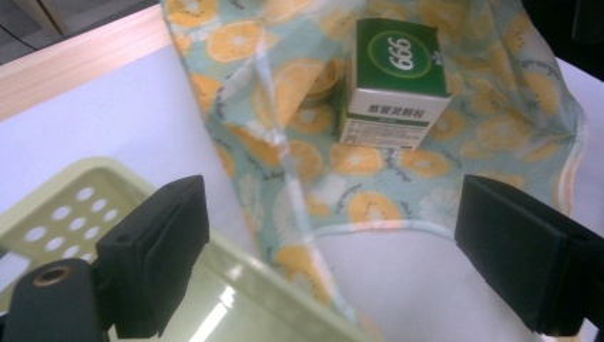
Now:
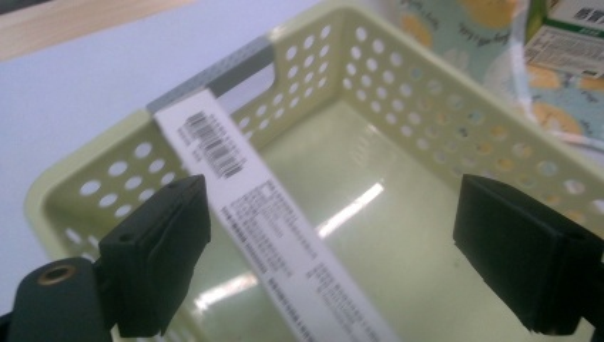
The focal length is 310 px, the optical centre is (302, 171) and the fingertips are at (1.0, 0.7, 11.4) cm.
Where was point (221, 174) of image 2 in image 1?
out of view
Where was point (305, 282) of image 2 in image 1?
out of view
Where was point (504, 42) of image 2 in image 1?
[282, 178]
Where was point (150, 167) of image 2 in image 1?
out of view
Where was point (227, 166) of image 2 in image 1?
out of view
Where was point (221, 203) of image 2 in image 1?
out of view
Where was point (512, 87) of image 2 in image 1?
[296, 224]
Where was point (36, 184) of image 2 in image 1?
out of view
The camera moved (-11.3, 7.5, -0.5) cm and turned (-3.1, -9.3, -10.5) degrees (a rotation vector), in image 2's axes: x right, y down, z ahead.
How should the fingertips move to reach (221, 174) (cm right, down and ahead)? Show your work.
Match in image 1: out of view, so can't triangulate
Depth ≈ 13.0 cm
Right of the camera = (x - centre x) * depth / focal length = (221 - 302) * 13.0 / 310 = -3.4 cm
Down from the camera = (y - centre y) * depth / focal length = (174 - 171) * 13.0 / 310 = 0.1 cm
Offset = (right, down, depth) - fingertips = (-3.4, 0.1, 13.0) - (1.0, 0.7, 11.4) = (-4.4, -0.6, 1.6) cm
Between the fingers? no
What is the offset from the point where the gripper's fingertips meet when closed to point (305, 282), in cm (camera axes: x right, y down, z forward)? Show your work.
Match in image 1: out of view, so can't triangulate
Depth ≈ 11.1 cm
Right of the camera = (x - centre x) * depth / focal length = (305 - 302) * 11.1 / 310 = 0.1 cm
Down from the camera = (y - centre y) * depth / focal length = (282 - 171) * 11.1 / 310 = 4.0 cm
Offset = (right, down, depth) - fingertips = (0.1, 4.0, 11.1) - (1.0, 0.7, 11.4) = (-0.9, 3.3, -0.3) cm
Between the fingers? no
